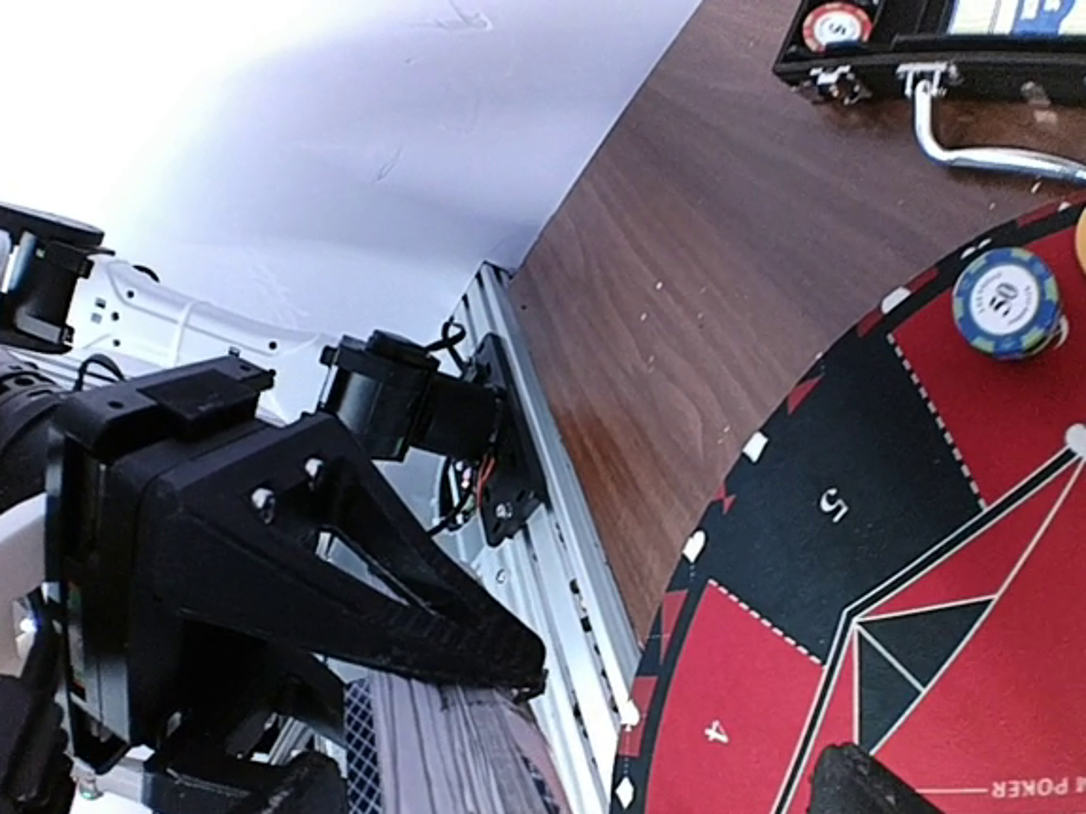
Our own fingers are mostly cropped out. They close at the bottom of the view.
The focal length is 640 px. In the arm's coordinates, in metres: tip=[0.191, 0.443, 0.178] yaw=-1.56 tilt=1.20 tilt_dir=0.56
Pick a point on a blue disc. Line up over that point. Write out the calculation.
Blue disc: pixel (1007, 293)
Going straight down, the gripper lands at: (577, 790)
Error right in the image ≈ 0.068 m
Error up in the image ≈ 0.134 m
Image right, in the arm's axes = (cos(yaw), sin(yaw)) = (cos(-1.56), sin(-1.56)) = (0.011, -1.000)
Image up, in the arm's axes = (-sin(yaw), cos(yaw)) = (1.000, 0.011)
Move = error right × image right + error up × image up = 0.068 × (0.011, -1.000) + 0.134 × (1.000, 0.011) = (0.135, -0.067) m
New position = tip + move = (0.191, 0.443) + (0.135, -0.067) = (0.326, 0.376) m
Distance to move = √(0.135² + (-0.067)²) = 0.151 m
Lined up already (within 0.02 m)? 0.151 ≥ 0.02, so no
